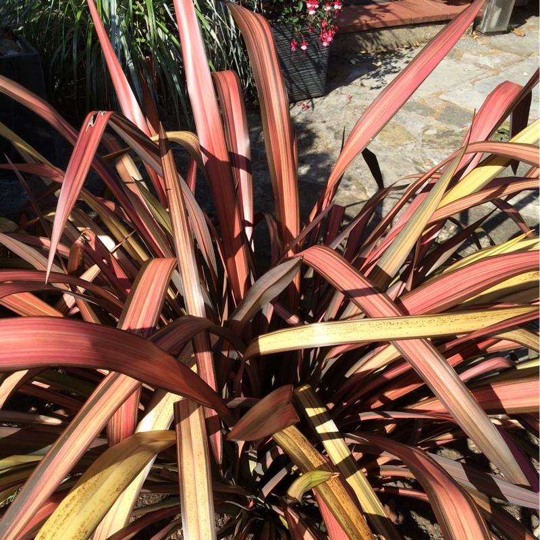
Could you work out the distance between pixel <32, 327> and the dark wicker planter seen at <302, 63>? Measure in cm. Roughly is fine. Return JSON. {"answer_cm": 231}
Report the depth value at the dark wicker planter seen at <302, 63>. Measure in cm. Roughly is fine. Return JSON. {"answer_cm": 366}
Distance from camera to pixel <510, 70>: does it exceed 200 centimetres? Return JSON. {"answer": true}
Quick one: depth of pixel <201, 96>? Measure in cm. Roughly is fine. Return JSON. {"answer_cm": 216}
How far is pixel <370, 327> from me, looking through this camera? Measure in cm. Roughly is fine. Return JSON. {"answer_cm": 182}
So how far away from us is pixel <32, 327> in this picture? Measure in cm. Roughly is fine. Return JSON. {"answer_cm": 171}
